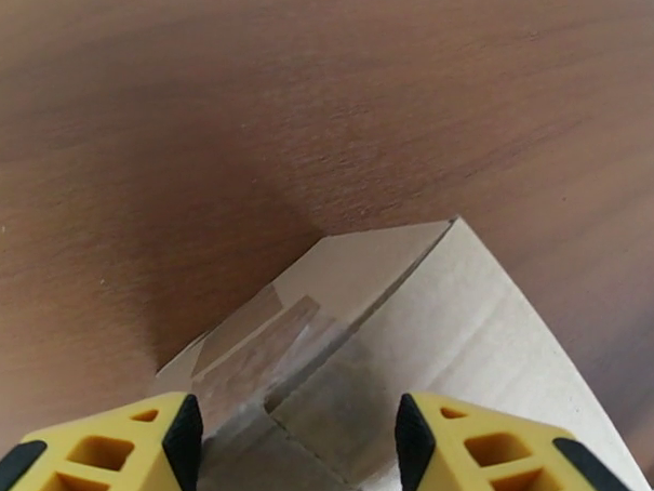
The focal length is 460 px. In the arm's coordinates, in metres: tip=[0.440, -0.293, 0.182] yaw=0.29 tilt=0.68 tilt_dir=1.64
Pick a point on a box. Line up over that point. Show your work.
Box: pixel (291, 433)
Going straight down, the gripper lands at: (313, 403)
Error right in the picture ≈ -0.005 m
Error up in the picture ≈ -0.007 m
Picture right, in the arm's axes = (cos(yaw), sin(yaw)) = (cos(0.29), sin(0.29)) = (0.958, 0.286)
Picture up, in the arm's axes = (-sin(yaw), cos(yaw)) = (-0.286, 0.958)
Move = error right × picture right + error up × picture up = -0.005 × (0.958, 0.286) + (-0.007) × (-0.286, 0.958) = (-0.003, -0.008) m
New position = tip + move = (0.440, -0.293) + (-0.003, -0.008) = (0.437, -0.301) m
Distance to move = √((-0.003)² + (-0.008)²) = 0.009 m
Lined up before the move (within 0.02 m)? 0.009 < 0.02, so yes
